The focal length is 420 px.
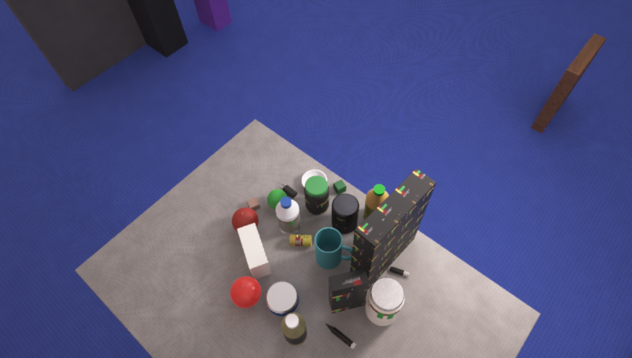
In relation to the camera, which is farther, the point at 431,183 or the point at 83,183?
the point at 83,183

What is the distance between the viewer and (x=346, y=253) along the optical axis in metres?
1.18

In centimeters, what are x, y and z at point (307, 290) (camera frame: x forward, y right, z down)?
(112.6, -2.3, 29.7)

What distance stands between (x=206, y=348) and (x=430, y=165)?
64.42 inches

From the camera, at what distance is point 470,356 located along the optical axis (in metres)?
1.03

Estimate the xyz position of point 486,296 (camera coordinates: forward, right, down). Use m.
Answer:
(1.104, 0.446, 0.307)

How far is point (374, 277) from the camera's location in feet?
3.54

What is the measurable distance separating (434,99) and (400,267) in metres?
1.68

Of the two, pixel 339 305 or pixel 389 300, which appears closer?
pixel 389 300

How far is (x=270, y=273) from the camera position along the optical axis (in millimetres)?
1150

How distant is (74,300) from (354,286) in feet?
5.29

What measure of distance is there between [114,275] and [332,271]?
1.968ft

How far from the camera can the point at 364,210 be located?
121.9cm

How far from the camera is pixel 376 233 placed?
0.88 m

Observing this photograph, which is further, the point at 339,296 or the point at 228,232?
the point at 228,232

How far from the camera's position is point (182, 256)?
46.77 inches

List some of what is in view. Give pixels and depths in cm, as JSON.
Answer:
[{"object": "battery", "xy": [300, 240], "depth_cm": 117.1}, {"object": "marker", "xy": [341, 336], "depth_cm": 104.5}, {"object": "bottle", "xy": [288, 215], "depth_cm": 113.2}, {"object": "box", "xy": [348, 290], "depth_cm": 96.2}]

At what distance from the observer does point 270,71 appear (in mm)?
2760
